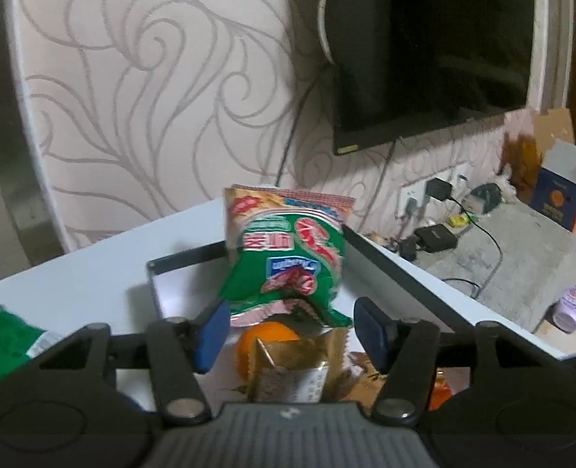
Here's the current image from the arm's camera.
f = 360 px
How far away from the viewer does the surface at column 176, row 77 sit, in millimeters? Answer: 460 millimeters or so.
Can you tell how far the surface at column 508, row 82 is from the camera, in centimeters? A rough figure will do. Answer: 86 centimeters, roughly.
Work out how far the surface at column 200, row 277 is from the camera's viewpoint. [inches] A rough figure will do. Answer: Its depth is about 11 inches.
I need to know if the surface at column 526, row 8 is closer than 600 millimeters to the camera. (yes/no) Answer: No.
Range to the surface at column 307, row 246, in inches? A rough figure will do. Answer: Roughly 9 inches from the viewpoint.
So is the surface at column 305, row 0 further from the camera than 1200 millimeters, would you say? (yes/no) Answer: No.
